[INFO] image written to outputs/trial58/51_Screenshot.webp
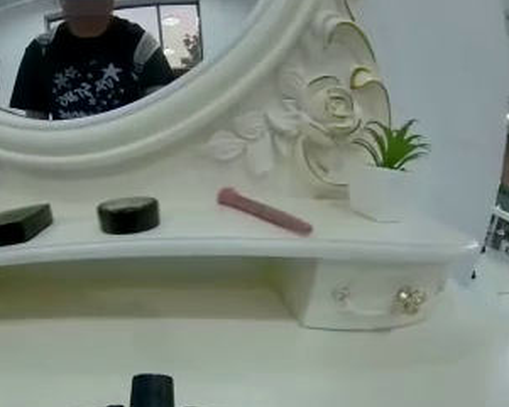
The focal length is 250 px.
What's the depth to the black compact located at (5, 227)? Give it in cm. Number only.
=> 13.4
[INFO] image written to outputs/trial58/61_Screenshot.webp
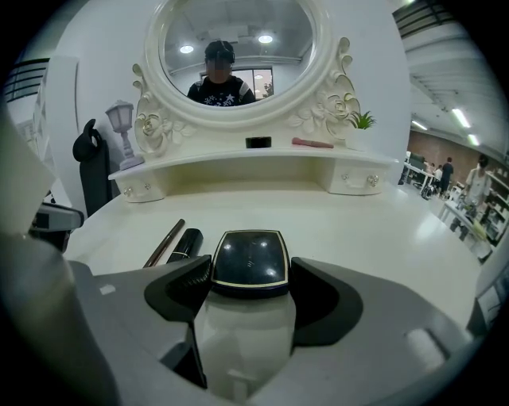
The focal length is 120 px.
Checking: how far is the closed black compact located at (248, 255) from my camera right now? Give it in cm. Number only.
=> 9.3
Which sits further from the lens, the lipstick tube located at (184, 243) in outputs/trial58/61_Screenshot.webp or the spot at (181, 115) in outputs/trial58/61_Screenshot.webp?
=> spot at (181, 115) in outputs/trial58/61_Screenshot.webp
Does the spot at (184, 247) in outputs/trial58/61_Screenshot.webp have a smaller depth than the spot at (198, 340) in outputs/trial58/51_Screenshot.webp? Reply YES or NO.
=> YES
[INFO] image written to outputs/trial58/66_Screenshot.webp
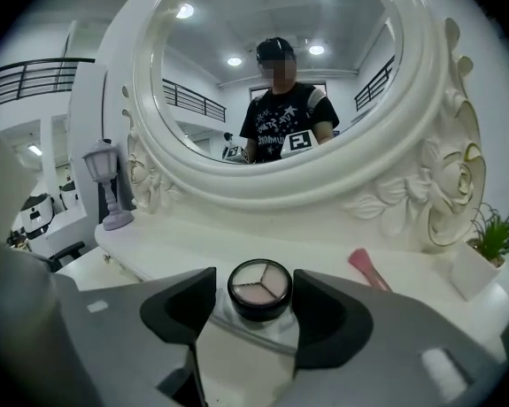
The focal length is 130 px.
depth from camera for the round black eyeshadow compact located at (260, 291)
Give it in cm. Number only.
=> 8.3
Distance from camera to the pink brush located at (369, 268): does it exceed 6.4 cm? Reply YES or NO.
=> YES
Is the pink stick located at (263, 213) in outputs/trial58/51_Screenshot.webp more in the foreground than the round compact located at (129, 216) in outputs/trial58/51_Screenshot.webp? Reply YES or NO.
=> NO
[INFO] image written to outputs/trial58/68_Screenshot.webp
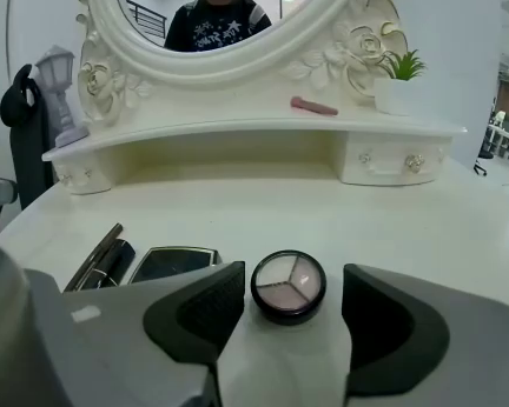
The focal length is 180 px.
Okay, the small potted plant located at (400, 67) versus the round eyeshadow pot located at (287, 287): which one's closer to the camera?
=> round eyeshadow pot
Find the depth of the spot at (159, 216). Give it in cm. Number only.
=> 21.3
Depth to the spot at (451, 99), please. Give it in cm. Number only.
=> 17.2
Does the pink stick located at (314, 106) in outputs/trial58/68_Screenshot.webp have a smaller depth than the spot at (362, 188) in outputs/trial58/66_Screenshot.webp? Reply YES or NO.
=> NO
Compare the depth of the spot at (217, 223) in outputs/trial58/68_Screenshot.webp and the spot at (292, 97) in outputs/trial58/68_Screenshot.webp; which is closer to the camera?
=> spot at (217, 223) in outputs/trial58/68_Screenshot.webp
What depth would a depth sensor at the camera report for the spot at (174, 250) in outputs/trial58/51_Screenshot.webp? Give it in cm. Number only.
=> 16.3
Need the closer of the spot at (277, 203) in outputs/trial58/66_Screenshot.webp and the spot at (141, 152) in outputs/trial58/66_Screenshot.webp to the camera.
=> spot at (277, 203) in outputs/trial58/66_Screenshot.webp
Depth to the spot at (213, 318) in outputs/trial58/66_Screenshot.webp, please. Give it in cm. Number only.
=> 8.1
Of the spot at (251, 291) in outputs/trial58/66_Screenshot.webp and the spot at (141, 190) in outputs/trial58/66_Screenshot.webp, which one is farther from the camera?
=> spot at (141, 190) in outputs/trial58/66_Screenshot.webp
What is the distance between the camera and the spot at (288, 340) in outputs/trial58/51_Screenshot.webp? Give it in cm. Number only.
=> 20.2
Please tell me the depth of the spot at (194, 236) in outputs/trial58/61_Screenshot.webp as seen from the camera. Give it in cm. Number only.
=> 12.5
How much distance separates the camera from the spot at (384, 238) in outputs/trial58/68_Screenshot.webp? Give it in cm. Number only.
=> 13.7
